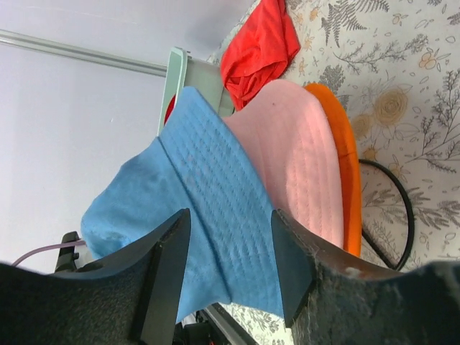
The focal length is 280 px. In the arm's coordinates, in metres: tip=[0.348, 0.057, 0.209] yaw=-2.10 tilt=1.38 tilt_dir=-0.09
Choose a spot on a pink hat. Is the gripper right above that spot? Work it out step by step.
Pink hat: at (282, 129)
Going straight down, the gripper lands at: (459, 220)
Error right in the picture ≈ -0.044 m
Error up in the picture ≈ 0.073 m
Picture right, in the arm's axes = (cos(yaw), sin(yaw)) = (cos(-2.10), sin(-2.10)) = (-0.505, -0.863)
Picture up, in the arm's axes = (-sin(yaw), cos(yaw)) = (0.863, -0.505)
Move = error right × picture right + error up × picture up = -0.044 × (-0.505, -0.863) + 0.073 × (0.863, -0.505) = (0.085, 0.001) m
Goal = tip + move = (0.348, 0.057) + (0.085, 0.001) = (0.433, 0.058) m
Distance to move = √(0.085² + 0.001²) = 0.085 m
Lined up (within 0.02 m)? 0.085 ≥ 0.02, so no
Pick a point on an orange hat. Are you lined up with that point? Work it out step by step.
Orange hat: at (341, 127)
Going straight down, the gripper lands at: (459, 220)
Error right in the picture ≈ -0.013 m
Error up in the picture ≈ 0.068 m
Picture right, in the arm's axes = (cos(yaw), sin(yaw)) = (cos(-2.10), sin(-2.10)) = (-0.505, -0.863)
Picture up, in the arm's axes = (-sin(yaw), cos(yaw)) = (0.863, -0.505)
Move = error right × picture right + error up × picture up = -0.013 × (-0.505, -0.863) + 0.068 × (0.863, -0.505) = (0.065, -0.023) m
Goal = tip + move = (0.348, 0.057) + (0.065, -0.023) = (0.413, 0.034) m
Distance to move = √(0.065² + (-0.023)²) = 0.069 m
Lined up (within 0.02 m)? 0.069 ≥ 0.02, so no
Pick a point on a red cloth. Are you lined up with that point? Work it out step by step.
Red cloth: at (266, 46)
Going straight down, the gripper lands at: (459, 220)
Error right in the picture ≈ -0.222 m
Error up in the picture ≈ 0.305 m
Picture right, in the arm's axes = (cos(yaw), sin(yaw)) = (cos(-2.10), sin(-2.10)) = (-0.505, -0.863)
Picture up, in the arm's axes = (-sin(yaw), cos(yaw)) = (0.863, -0.505)
Move = error right × picture right + error up × picture up = -0.222 × (-0.505, -0.863) + 0.305 × (0.863, -0.505) = (0.375, 0.038) m
Goal = tip + move = (0.348, 0.057) + (0.375, 0.038) = (0.723, 0.095) m
Distance to move = √(0.375² + 0.038²) = 0.377 m
Lined up (within 0.02 m)? 0.377 ≥ 0.02, so no
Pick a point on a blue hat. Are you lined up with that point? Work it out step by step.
Blue hat: at (195, 168)
Going straight down, the gripper lands at: (459, 220)
Error right in the picture ≈ -0.055 m
Error up in the picture ≈ 0.035 m
Picture right, in the arm's axes = (cos(yaw), sin(yaw)) = (cos(-2.10), sin(-2.10)) = (-0.505, -0.863)
Picture up, in the arm's axes = (-sin(yaw), cos(yaw)) = (0.863, -0.505)
Move = error right × picture right + error up × picture up = -0.055 × (-0.505, -0.863) + 0.035 × (0.863, -0.505) = (0.058, 0.030) m
Goal = tip + move = (0.348, 0.057) + (0.058, 0.030) = (0.406, 0.087) m
Distance to move = √(0.058² + 0.030²) = 0.065 m
Lined up (within 0.02 m)? 0.065 ≥ 0.02, so no
